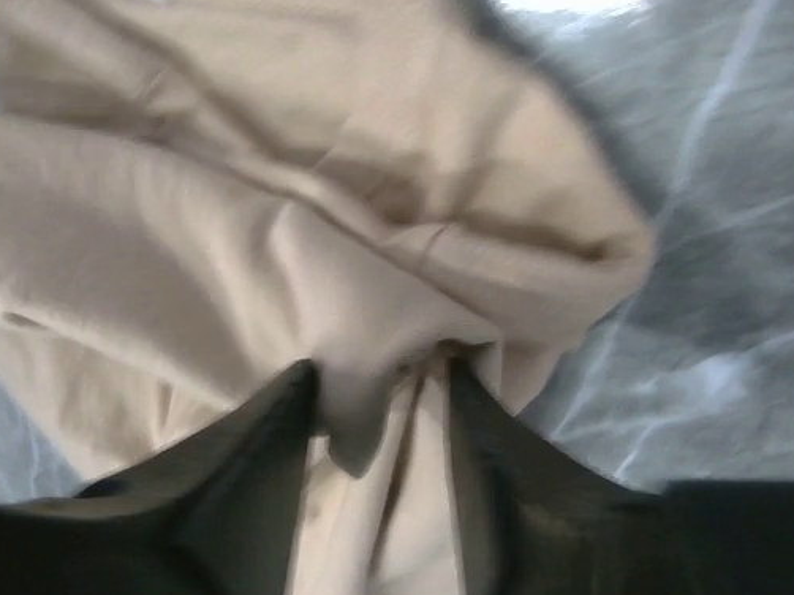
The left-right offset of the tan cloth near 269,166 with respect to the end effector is 0.033 m left.
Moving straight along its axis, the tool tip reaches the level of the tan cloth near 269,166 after 0.062 m.
